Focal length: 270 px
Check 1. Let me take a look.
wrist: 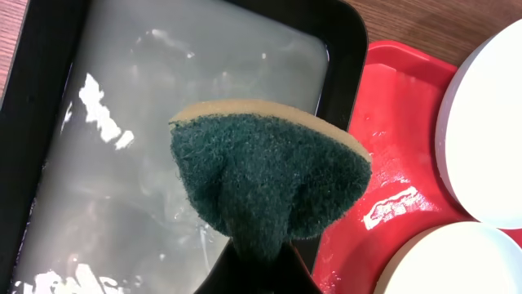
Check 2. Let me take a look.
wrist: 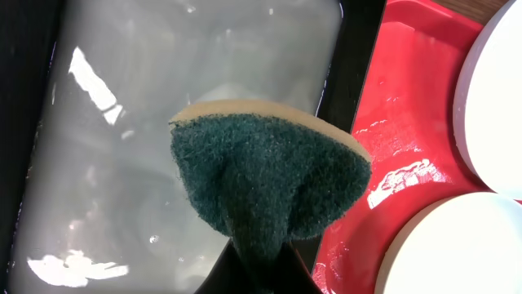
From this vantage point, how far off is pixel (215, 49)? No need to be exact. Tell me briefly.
Estimated at 177mm.
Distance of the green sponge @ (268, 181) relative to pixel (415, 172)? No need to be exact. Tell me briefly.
approx 202mm
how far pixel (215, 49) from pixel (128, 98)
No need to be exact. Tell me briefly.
I get 64mm.
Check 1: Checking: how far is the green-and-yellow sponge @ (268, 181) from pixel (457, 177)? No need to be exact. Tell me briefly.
Just about 246mm.
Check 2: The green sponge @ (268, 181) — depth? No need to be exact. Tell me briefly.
It's roughly 70mm from the lens.
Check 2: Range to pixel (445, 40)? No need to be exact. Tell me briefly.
The camera is 215mm from pixel (445, 40).
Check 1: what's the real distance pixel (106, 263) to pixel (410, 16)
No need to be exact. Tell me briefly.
roughly 313mm
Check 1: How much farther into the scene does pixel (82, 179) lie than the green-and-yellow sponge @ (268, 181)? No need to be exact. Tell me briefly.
Something like 104mm.
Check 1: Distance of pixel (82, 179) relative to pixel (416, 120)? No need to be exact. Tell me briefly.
268mm or so.
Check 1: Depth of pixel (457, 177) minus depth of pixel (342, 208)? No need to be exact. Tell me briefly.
The gap is 161mm.
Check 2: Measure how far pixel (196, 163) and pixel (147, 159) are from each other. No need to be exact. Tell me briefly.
They're about 120mm apart.
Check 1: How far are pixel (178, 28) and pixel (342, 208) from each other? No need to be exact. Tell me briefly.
168mm or so.
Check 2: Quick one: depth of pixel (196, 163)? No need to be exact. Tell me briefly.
Close to 70mm.
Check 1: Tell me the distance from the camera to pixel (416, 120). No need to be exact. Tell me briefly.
Roughly 235mm from the viewpoint.
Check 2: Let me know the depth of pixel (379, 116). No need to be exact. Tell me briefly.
Maybe 211mm.
